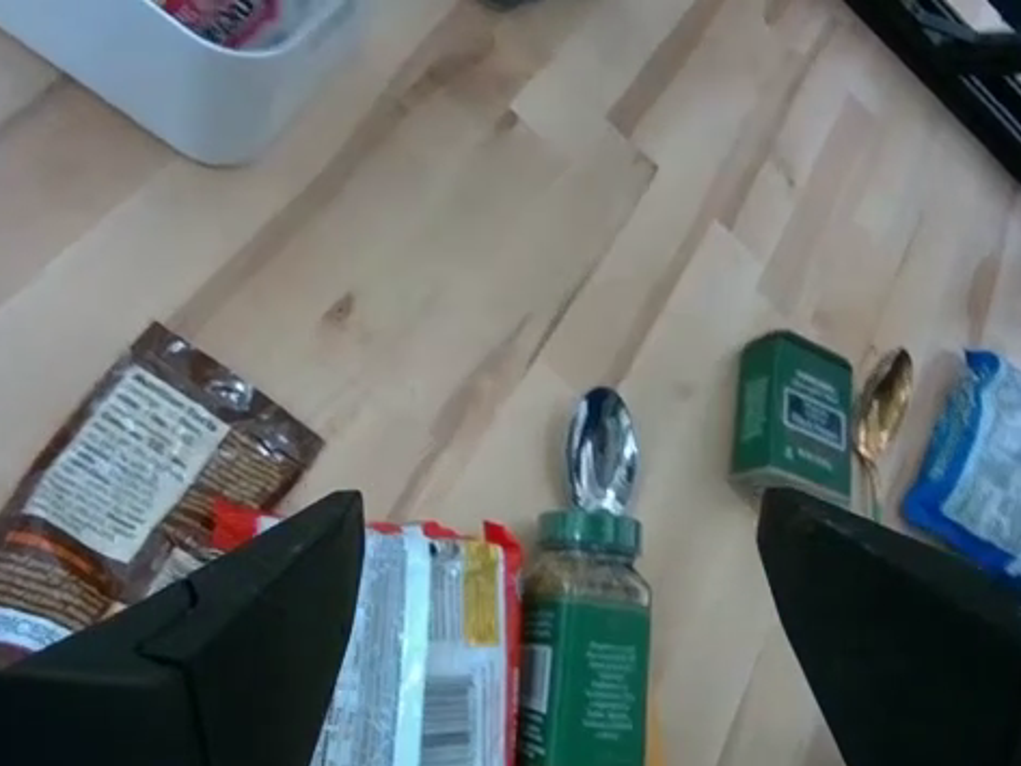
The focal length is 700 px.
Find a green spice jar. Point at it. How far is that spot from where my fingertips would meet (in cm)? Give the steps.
Where the fingertips would meet: at (565, 517), depth ≈ 11.0 cm
Green spice jar: at (592, 626), depth ≈ 26.3 cm
Ahead = object depth - fingertip depth = 26.3 - 11.0 = 15.3 cm
Right of the fingertips ≈ 2.5 cm
Down from the fingertips ≈ 6.8 cm
Distance = sqrt(ahead^2 + right^2 + down^2) = sqrt(15.3^2 + 2.5^2 + 6.8^2) = 16.9 cm
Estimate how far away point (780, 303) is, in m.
0.417
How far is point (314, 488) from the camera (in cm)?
27.7
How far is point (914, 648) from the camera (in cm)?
7.3
